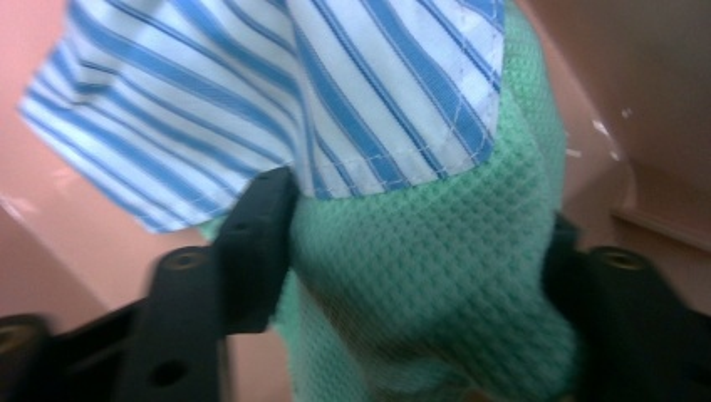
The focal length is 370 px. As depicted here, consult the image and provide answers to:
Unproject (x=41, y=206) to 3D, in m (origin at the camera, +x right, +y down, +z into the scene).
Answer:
(-0.121, 0.002, 0.139)

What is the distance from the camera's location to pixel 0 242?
0.447ft

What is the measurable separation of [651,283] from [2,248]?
0.657 feet

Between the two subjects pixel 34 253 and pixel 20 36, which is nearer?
pixel 20 36

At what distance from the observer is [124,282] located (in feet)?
0.462

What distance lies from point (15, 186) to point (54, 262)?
0.104 feet

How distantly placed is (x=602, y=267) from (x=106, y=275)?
0.165 m

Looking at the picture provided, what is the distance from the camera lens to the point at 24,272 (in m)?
0.138

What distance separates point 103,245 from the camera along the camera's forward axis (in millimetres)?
142

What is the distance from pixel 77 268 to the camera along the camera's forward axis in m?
0.144

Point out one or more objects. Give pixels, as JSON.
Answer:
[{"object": "bunched green cloth", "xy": [420, 293]}, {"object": "blue-striped cloth", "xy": [252, 92]}]

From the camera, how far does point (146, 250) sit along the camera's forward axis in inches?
5.29

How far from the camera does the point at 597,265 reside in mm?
71

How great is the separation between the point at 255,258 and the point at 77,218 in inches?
4.23

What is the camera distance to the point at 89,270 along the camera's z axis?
144mm

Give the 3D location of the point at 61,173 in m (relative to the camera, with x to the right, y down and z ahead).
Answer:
(-0.105, -0.010, 0.128)
